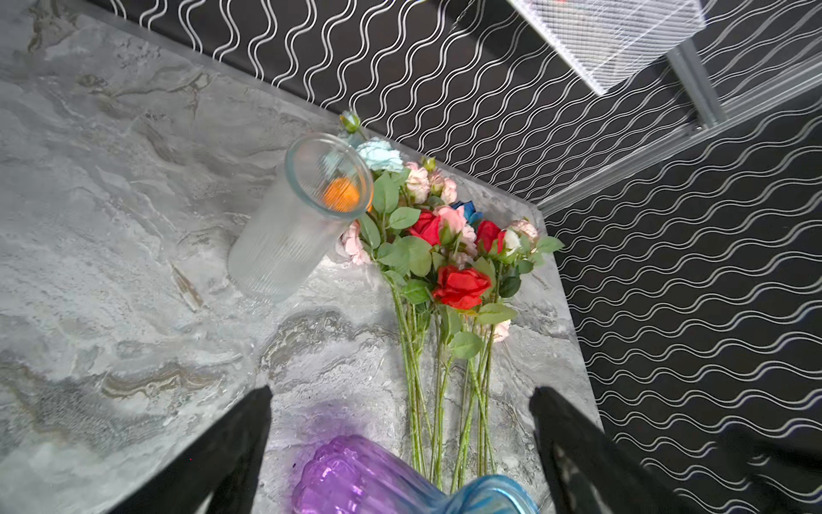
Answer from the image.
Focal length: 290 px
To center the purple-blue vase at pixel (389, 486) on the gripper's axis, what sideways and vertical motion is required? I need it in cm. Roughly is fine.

1 centimetre to the left; 18 centimetres down

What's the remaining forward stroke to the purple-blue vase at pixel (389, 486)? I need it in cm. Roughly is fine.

about 6 centimetres

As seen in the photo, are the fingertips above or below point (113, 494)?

above

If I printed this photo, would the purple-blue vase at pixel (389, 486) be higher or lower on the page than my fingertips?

lower

